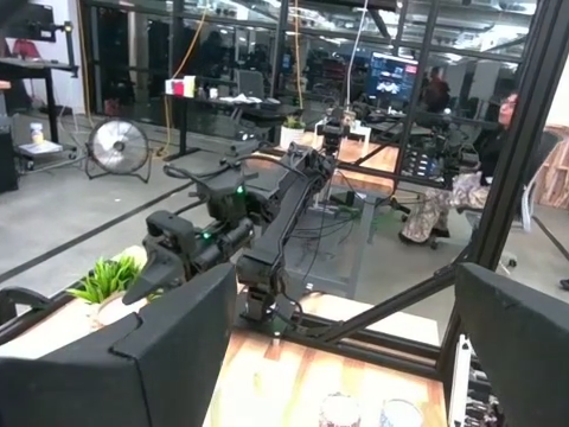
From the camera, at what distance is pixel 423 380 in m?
0.713

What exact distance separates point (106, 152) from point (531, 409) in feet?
12.753

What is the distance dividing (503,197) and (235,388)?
51.9cm

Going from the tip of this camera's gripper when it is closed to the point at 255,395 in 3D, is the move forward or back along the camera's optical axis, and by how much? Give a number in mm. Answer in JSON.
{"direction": "forward", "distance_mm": 526}

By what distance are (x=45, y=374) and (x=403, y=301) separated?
73.3 centimetres

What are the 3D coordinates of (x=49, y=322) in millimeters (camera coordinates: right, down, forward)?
(-423, 196, 720)

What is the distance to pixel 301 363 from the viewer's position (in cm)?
72.1

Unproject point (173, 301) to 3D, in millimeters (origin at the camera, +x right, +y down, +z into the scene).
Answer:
(-23, 19, 82)

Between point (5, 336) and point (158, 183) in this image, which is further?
point (158, 183)

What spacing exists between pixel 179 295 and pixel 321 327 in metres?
0.737

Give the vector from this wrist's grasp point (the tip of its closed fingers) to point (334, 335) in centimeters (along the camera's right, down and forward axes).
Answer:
(8.3, 22.3, 65.4)

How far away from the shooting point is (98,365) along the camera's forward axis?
0.176 ft

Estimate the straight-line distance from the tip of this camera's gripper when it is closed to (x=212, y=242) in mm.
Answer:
457

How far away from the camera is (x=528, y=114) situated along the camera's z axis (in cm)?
48.8

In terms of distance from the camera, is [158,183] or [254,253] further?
[158,183]

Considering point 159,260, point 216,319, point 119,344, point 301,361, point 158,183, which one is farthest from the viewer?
point 158,183

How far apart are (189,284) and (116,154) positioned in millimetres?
3810

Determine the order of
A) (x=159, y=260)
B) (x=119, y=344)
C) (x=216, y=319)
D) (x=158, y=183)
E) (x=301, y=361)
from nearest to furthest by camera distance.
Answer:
(x=119, y=344) < (x=216, y=319) < (x=159, y=260) < (x=301, y=361) < (x=158, y=183)

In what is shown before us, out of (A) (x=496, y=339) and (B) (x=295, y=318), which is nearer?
(A) (x=496, y=339)

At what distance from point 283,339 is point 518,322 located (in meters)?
0.736

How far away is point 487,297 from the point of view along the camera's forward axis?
0.087 m

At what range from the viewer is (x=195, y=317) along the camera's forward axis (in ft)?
0.260

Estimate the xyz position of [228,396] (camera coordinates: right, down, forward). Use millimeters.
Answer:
(-90, 297, 624)

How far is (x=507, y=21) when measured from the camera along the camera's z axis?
3004mm

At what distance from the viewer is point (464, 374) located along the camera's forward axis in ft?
2.003

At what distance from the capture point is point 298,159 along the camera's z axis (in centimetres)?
70.8

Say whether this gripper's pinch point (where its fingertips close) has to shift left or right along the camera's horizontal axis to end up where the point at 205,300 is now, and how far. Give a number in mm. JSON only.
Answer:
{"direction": "left", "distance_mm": 36}
